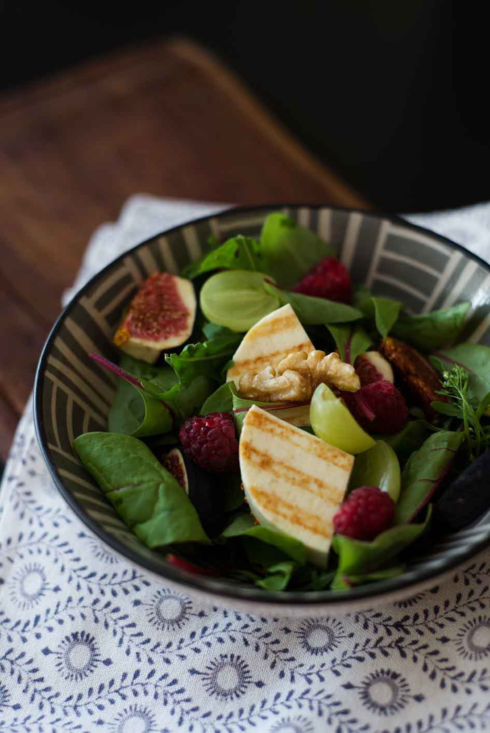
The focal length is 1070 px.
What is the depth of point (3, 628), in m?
0.338
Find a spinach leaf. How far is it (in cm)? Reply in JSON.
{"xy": [139, 488], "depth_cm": 32.2}
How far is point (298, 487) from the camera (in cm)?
31.8
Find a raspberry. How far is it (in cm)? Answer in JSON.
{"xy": [364, 514], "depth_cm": 30.5}
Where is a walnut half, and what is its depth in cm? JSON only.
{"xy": [298, 377], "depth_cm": 33.6}
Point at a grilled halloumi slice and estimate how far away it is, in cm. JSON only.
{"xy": [292, 479], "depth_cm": 32.0}
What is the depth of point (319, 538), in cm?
31.1
